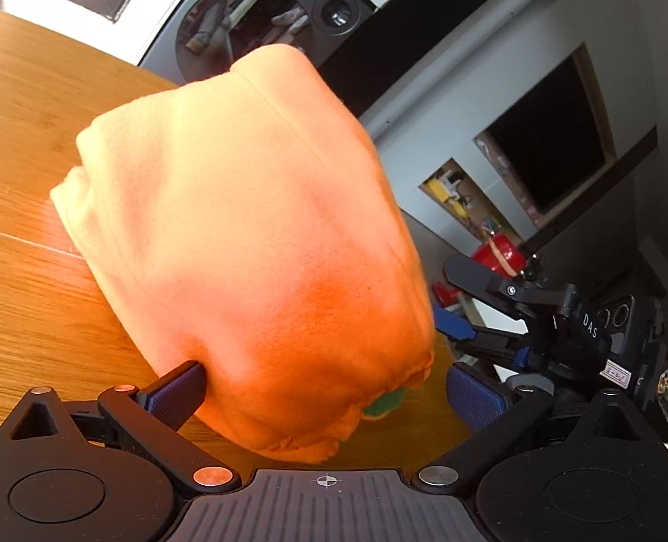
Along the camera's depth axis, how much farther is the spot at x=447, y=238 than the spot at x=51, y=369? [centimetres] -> 336 cm
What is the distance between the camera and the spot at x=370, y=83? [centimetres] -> 158 cm
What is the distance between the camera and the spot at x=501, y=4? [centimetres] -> 157 cm
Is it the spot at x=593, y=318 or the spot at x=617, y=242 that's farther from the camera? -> The spot at x=617, y=242
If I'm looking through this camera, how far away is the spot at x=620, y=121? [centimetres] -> 275 cm
